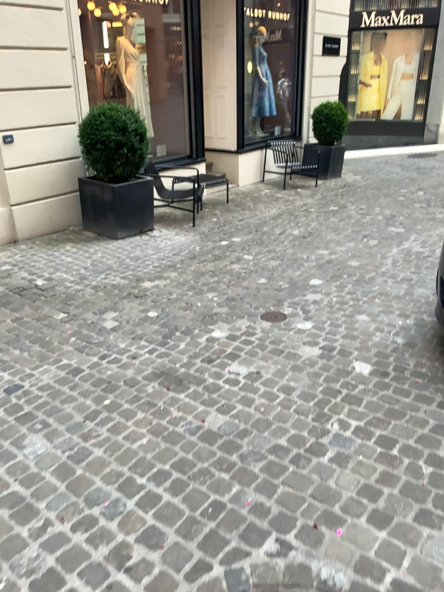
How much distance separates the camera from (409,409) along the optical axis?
231 cm

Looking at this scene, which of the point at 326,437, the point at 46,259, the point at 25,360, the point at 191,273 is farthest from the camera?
the point at 46,259

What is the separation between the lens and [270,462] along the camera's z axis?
2016 millimetres

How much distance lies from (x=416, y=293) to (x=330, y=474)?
2.08m

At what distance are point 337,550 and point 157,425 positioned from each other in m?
0.98

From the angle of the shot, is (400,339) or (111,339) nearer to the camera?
(400,339)

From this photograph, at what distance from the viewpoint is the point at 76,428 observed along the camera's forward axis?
2.30 metres

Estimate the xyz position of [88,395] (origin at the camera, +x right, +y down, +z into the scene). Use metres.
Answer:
(-0.69, 0.55, 2.56)

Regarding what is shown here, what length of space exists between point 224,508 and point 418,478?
2.47 feet

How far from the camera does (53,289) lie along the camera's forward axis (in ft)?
13.5

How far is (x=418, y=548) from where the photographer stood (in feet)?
5.26

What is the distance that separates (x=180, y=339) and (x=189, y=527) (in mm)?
1476

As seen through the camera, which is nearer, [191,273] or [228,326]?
[228,326]

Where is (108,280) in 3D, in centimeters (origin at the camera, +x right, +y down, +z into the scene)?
(-97, -8, 426)

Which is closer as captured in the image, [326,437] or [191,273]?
[326,437]

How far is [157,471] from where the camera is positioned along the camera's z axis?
6.56ft

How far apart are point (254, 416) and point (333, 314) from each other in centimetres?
125

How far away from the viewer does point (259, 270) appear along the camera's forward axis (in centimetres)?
430

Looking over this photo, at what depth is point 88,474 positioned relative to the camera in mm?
2010

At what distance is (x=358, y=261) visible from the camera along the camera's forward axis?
4.38 meters

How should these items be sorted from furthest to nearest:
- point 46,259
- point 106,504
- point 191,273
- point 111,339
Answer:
point 46,259 → point 191,273 → point 111,339 → point 106,504

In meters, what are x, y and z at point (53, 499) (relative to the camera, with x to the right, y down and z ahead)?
(-0.64, 0.81, 1.90)

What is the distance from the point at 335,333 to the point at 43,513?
1.93 metres
